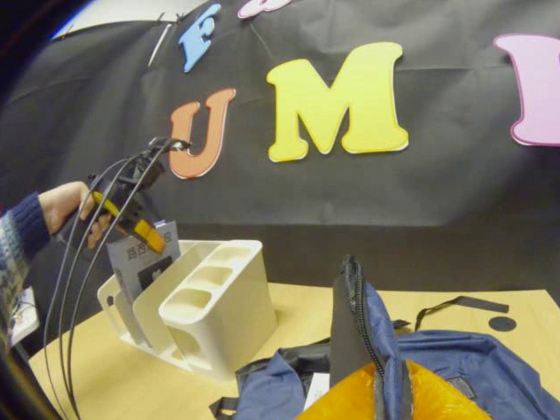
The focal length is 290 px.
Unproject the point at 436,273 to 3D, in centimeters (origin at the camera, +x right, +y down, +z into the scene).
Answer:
(33.3, 15.0, 54.5)

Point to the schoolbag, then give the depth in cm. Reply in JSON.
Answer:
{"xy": [481, 374], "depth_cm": 25.2}

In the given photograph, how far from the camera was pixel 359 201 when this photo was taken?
2.023ft

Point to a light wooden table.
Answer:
[118, 410]

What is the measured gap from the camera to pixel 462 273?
513 millimetres

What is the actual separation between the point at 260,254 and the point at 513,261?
1.688 feet

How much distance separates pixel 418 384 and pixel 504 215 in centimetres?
51.8

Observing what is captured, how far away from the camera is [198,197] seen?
91.7 cm

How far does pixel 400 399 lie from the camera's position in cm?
8.2

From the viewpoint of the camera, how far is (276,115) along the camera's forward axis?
741mm

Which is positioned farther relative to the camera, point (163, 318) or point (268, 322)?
point (268, 322)

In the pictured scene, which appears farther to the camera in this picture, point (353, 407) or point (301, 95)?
point (301, 95)

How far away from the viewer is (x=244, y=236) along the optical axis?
820mm

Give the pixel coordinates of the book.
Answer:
(142, 261)

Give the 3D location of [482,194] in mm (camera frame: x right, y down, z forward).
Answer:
(377, -50, 459)

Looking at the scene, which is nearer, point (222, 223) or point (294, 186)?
point (294, 186)

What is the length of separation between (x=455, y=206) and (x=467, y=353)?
0.327 meters

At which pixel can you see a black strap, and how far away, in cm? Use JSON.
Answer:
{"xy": [486, 306], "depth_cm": 44.2}

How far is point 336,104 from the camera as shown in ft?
2.094

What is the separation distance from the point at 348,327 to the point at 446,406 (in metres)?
0.082

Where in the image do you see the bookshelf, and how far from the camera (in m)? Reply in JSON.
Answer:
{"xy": [214, 305], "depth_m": 0.393}

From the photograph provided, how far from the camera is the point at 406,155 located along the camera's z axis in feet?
1.793
